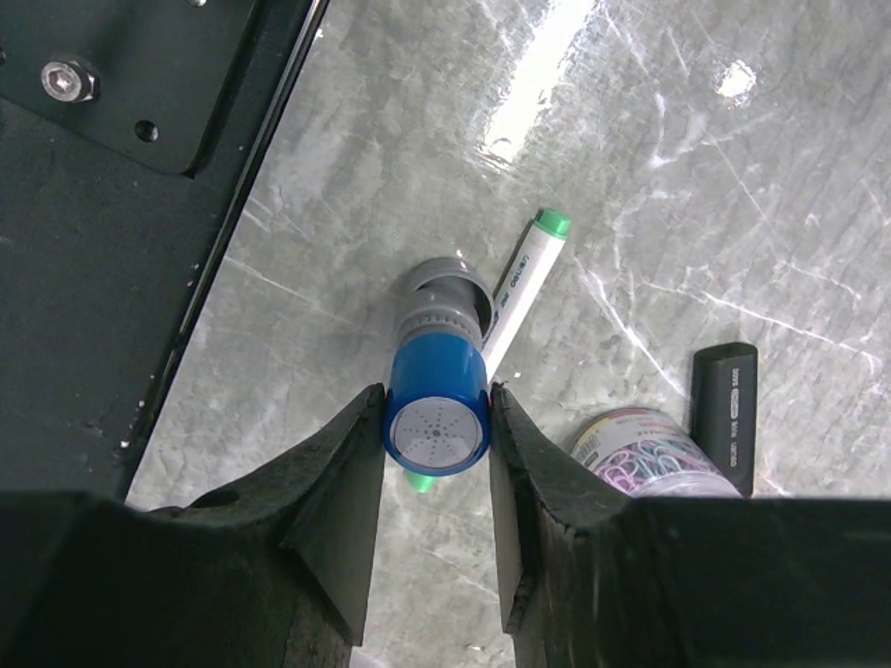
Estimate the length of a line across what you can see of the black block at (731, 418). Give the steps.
Physical size ~ 2.6 cm
Opposite edges: (689, 417), (755, 419)
Size in the image = sqrt((755 - 689)**2 + (419 - 417)**2) = 66 px
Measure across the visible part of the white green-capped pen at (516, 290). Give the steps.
Physical size ~ 1.4 cm
Opposite edges: (500, 282), (533, 299)
Size in the image = sqrt((533 - 500)**2 + (299 - 282)**2) = 37 px
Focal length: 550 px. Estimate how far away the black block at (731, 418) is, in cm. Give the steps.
Distance from the camera = focal length * physical size / size in the image = 550 * 2.6 / 66 = 21.7 cm
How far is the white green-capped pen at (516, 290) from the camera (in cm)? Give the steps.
Distance from the camera = focal length * physical size / size in the image = 550 * 1.4 / 37 = 20.8 cm
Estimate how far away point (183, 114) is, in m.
0.16
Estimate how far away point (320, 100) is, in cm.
17.1
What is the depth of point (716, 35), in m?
0.18
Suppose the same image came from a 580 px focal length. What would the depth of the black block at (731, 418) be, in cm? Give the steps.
Distance from the camera = focal length * physical size / size in the image = 580 * 2.6 / 66 = 22.8 cm
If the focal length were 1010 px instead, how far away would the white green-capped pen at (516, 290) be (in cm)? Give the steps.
Distance from the camera = focal length * physical size / size in the image = 1010 * 1.4 / 37 = 38.2 cm
